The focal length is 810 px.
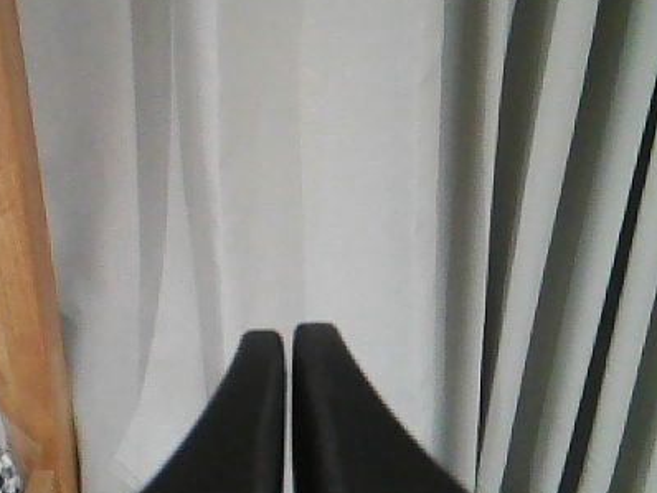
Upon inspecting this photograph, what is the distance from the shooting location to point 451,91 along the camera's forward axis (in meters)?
0.89

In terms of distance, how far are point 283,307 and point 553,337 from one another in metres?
0.42

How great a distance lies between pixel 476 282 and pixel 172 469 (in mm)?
947

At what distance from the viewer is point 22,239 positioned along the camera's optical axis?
2.391 ft

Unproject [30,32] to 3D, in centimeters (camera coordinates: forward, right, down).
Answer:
(76.1, -28.5, -20.5)

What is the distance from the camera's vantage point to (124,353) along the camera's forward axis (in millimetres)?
899

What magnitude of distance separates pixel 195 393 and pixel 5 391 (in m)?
0.20

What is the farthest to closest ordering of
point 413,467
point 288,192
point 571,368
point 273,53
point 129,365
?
point 571,368 > point 129,365 > point 288,192 > point 273,53 > point 413,467

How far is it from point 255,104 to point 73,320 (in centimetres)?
31.0

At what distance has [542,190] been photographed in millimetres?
962

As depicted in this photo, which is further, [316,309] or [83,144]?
[316,309]

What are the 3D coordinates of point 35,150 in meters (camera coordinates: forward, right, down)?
(0.743, -0.271, -0.088)

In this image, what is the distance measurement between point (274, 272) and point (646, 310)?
491mm

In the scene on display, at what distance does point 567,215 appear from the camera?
1037mm

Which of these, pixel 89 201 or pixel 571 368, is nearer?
pixel 89 201

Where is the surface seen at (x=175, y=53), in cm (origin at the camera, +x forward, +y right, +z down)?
(77.5, -14.7, -18.7)

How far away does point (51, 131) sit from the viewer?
0.81m

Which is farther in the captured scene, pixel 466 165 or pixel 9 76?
pixel 466 165

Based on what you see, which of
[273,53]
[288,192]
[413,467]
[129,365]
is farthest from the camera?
[129,365]

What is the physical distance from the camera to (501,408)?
1106 millimetres

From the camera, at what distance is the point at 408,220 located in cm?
85.6

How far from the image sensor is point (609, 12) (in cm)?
91.5

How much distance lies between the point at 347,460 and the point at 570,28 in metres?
0.86
